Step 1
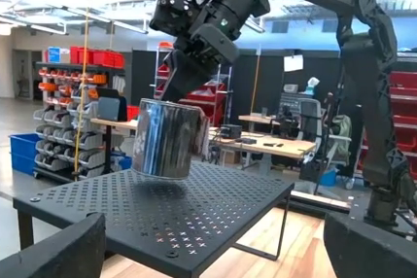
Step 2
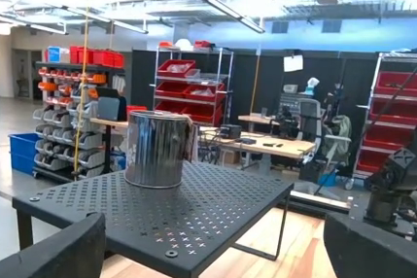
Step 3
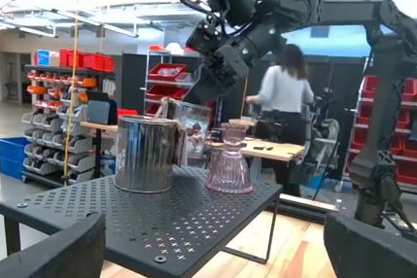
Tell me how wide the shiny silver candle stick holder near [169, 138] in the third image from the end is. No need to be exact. 9 centimetres
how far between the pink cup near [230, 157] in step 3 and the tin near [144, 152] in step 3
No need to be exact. 13 centimetres
